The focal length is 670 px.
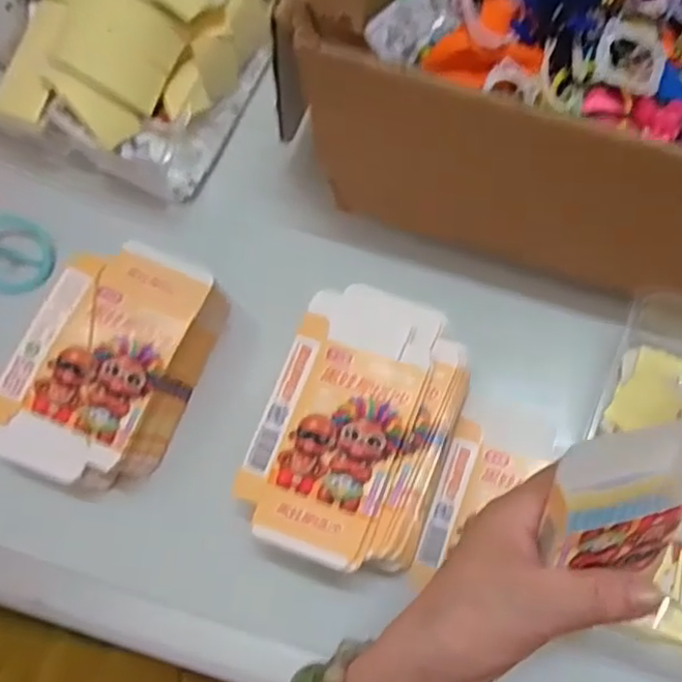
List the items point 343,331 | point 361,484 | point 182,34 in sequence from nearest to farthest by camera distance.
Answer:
1. point 361,484
2. point 343,331
3. point 182,34

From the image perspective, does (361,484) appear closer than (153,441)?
Yes

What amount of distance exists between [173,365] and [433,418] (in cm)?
16.5

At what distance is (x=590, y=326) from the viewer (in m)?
0.463

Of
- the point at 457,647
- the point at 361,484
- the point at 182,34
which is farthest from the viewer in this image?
the point at 182,34

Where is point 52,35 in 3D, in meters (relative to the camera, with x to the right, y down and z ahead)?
(-0.179, -0.191, 0.533)

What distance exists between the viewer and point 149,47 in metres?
0.507

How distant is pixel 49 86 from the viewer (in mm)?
523

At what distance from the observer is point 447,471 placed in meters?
0.422

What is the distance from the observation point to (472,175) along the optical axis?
1.277 ft

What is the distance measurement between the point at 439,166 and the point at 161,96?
21.9 centimetres

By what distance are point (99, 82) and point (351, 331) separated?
239 mm

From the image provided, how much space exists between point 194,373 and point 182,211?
13.3cm

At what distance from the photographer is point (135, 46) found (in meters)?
0.504

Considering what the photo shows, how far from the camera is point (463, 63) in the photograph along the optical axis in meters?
0.424

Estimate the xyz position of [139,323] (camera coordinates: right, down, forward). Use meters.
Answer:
(-0.112, -0.004, 0.437)

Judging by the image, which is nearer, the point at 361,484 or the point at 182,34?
the point at 361,484

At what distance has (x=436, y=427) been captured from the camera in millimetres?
380

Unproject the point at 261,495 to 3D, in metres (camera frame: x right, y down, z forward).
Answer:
(-0.041, 0.090, 0.383)

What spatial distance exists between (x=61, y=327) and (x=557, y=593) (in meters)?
0.328

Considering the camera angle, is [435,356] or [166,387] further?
[166,387]

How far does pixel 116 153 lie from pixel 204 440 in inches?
11.10

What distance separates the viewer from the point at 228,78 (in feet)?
1.699
